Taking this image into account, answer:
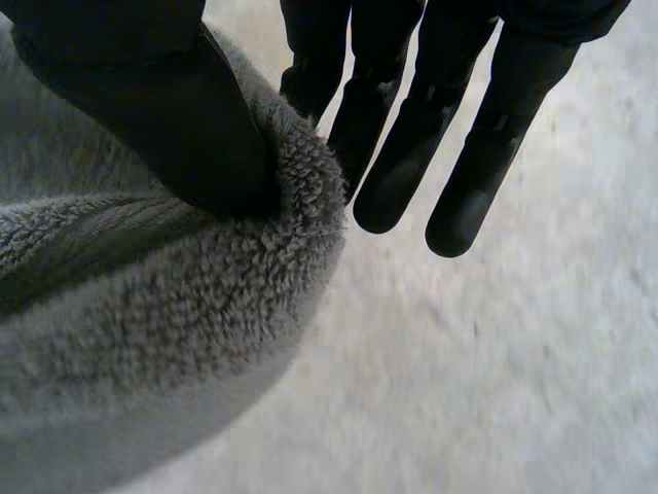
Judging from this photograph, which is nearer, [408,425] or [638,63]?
[408,425]

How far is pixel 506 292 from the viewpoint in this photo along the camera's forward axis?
65.1 centimetres

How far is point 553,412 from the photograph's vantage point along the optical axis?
591mm

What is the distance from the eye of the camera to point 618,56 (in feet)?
2.495

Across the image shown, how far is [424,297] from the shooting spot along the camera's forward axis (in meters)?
0.663

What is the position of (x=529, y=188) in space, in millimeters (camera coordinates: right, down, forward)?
(355, -95, 700)

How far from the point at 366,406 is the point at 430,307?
185 mm

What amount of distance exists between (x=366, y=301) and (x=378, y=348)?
0.078 metres

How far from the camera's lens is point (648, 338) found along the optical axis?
0.607 meters

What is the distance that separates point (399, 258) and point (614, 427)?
0.391 metres

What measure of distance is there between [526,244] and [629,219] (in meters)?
0.174

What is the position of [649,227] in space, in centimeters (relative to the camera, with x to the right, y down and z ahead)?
(53.1, -2.6, 65.8)

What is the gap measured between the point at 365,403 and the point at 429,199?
0.359 metres

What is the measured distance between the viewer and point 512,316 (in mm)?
639

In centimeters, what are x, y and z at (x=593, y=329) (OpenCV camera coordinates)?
(41.4, 13.3, 62.0)

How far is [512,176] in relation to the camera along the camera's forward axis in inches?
27.98

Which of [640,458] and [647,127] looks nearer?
[640,458]

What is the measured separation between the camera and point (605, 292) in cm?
63.4

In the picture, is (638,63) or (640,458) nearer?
(640,458)

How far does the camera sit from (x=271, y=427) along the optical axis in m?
0.627

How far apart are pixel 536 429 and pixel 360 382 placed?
0.263m
